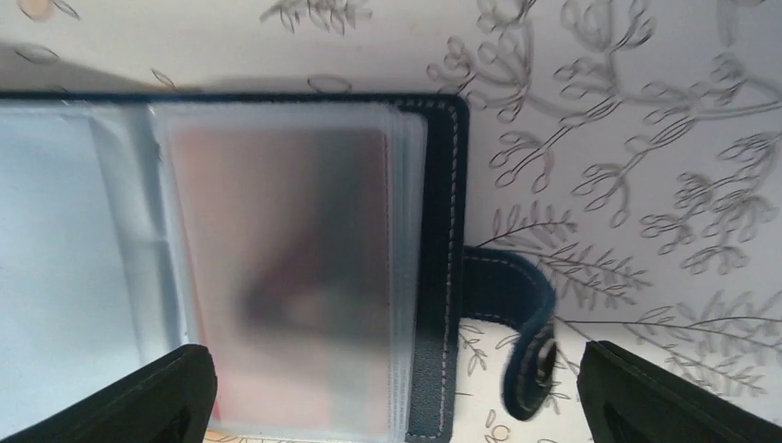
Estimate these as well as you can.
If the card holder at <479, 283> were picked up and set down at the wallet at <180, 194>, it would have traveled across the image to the left.
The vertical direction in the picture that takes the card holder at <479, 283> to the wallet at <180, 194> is up.
